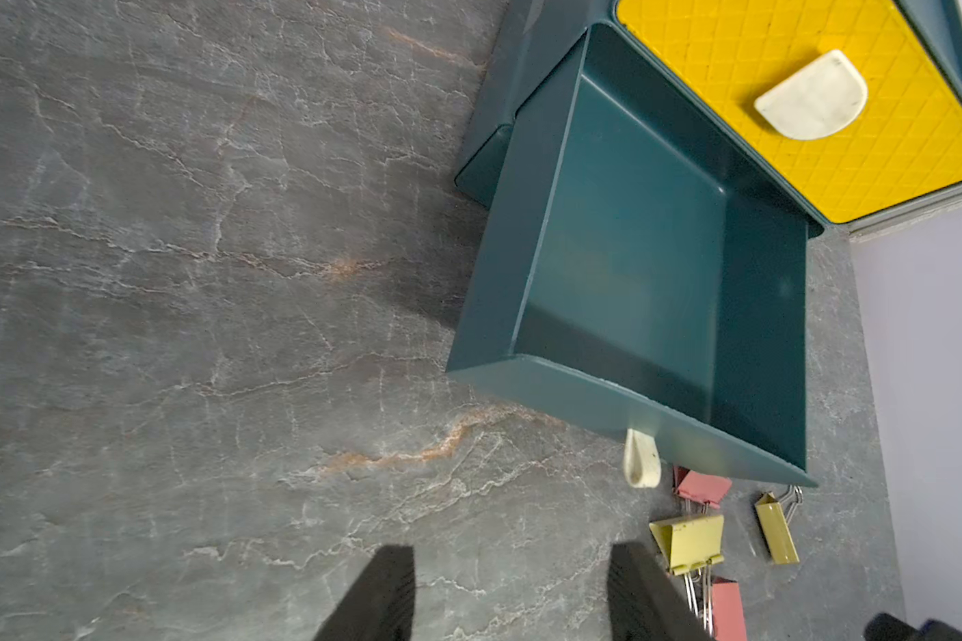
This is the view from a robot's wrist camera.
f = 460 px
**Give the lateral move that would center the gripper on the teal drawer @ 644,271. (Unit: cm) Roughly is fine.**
9 cm right.

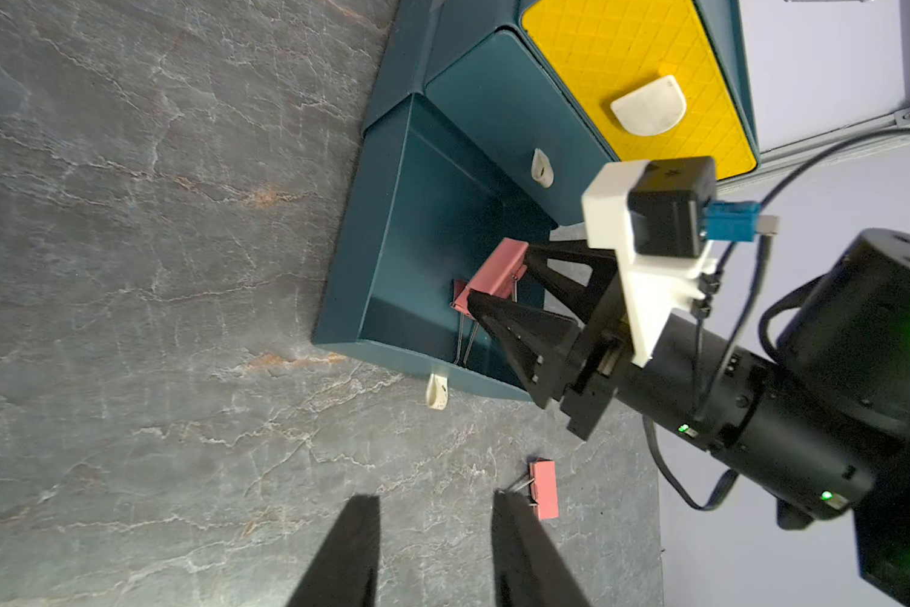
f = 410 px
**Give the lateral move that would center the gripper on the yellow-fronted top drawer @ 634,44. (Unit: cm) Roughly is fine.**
11 cm right.

